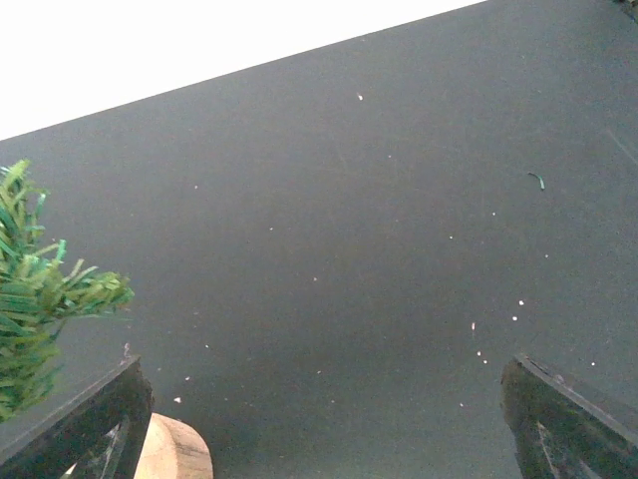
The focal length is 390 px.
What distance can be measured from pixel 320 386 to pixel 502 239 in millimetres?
192

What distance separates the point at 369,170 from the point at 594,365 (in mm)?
252

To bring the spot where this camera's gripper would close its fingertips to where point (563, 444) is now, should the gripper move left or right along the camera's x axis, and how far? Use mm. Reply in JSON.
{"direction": "right", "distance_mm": 45}

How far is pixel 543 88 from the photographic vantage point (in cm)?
40.4

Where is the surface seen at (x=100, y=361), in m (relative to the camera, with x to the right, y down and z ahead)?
(-0.201, 0.113, 0.363)

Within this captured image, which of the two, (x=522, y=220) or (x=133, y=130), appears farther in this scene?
(x=133, y=130)

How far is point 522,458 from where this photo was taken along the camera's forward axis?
8.5 cm

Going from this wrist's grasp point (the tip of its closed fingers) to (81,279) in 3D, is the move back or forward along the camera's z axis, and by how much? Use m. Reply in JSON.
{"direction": "forward", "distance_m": 0.033}

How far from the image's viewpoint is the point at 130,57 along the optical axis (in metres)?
0.56

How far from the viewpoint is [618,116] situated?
0.36 metres

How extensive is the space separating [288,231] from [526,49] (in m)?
0.35

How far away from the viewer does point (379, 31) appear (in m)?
0.54

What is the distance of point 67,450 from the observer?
6.6 centimetres

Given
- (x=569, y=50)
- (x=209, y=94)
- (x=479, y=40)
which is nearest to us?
(x=569, y=50)

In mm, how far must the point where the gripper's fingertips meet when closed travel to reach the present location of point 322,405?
214

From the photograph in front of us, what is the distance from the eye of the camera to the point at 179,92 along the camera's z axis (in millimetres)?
596

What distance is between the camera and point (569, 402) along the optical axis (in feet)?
0.22

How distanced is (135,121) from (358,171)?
38.0cm

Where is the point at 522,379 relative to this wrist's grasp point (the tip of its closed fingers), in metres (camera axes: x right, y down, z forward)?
(0.043, -0.003, -0.011)

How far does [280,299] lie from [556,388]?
288 millimetres

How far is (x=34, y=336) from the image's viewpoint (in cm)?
12.0

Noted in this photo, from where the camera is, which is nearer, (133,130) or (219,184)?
(219,184)

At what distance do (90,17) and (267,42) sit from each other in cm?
23.7

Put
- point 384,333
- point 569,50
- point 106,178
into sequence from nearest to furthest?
1. point 384,333
2. point 569,50
3. point 106,178

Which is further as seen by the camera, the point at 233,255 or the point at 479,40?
the point at 479,40

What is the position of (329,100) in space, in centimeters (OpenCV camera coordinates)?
(1.8, -17.5, 48.7)

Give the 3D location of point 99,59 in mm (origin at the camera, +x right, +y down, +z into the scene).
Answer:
(-316, -265, 564)
